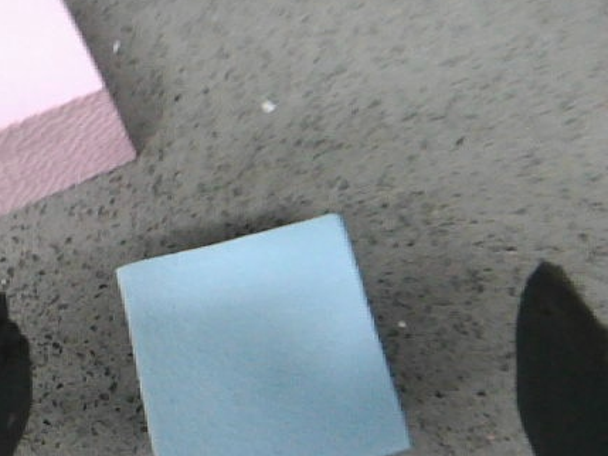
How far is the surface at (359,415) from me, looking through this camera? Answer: 16.8 cm
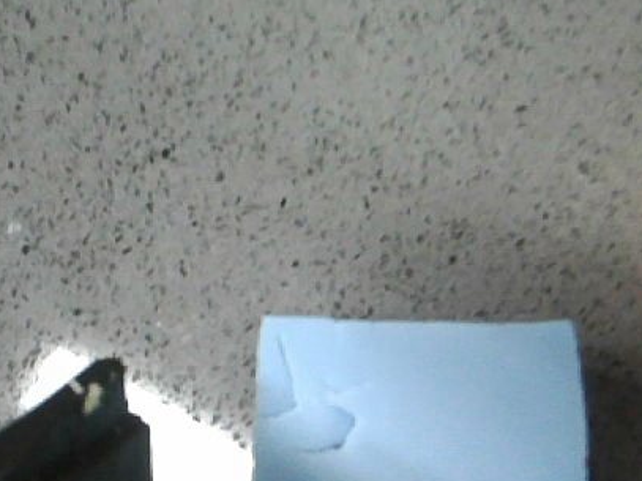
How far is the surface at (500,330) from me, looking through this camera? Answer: 14.6 cm
